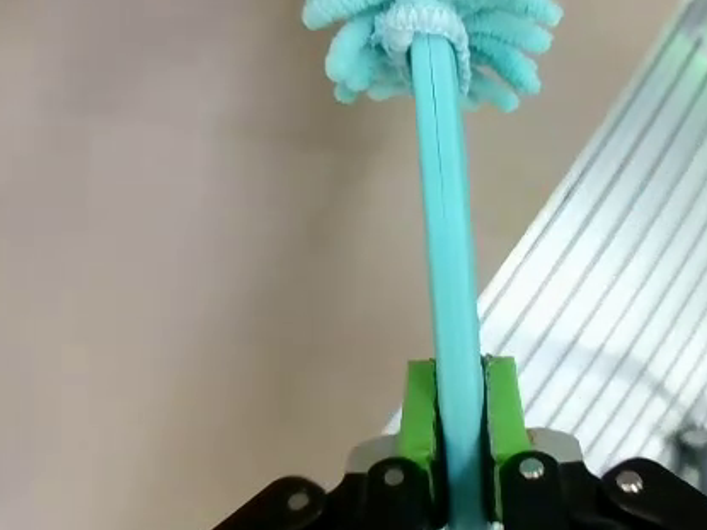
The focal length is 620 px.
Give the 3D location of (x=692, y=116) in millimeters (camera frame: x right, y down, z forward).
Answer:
(334, -144, 536)

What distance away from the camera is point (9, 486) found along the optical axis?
1.076 ft

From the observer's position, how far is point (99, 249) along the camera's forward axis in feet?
1.061

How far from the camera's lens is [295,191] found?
34.0 cm

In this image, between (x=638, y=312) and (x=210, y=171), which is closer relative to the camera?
(x=210, y=171)

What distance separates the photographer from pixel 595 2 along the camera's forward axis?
35.9cm

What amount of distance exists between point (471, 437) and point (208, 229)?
24.1cm

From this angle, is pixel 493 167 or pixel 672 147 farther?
pixel 672 147

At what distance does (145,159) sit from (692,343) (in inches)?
21.17

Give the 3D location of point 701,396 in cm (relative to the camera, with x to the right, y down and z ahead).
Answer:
(36.3, 14.6, 57.5)

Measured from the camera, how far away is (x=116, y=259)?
326mm

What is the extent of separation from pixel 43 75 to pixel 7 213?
0.079 m

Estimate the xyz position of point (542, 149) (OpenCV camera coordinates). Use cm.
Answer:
(11.6, -7.1, 36.4)

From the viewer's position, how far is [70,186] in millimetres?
316

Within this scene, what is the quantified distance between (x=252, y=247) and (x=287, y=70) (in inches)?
3.92

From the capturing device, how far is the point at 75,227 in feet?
1.048

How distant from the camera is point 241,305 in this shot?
0.342 metres

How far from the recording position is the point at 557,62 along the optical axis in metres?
0.359

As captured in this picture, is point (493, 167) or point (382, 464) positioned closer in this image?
point (382, 464)

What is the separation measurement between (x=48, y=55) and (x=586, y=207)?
0.446 meters

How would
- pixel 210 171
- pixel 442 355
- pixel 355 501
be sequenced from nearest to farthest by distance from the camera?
pixel 355 501
pixel 442 355
pixel 210 171

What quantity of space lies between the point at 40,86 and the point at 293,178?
0.155m

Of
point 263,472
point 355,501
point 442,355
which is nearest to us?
point 355,501
